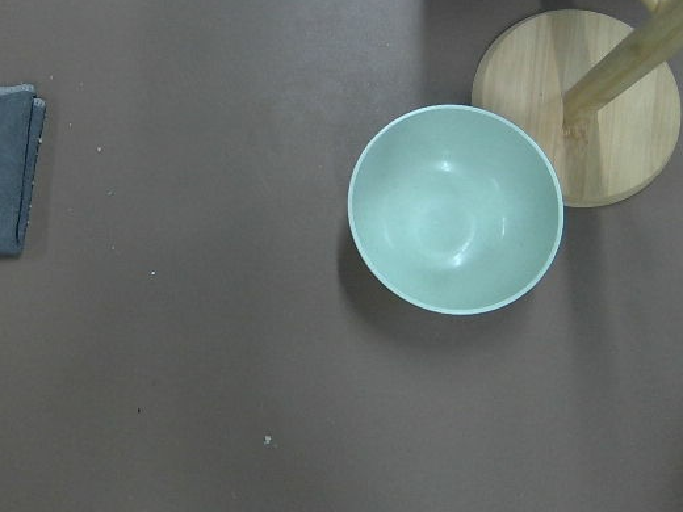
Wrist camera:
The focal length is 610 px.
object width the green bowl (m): 0.133
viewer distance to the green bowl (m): 0.425
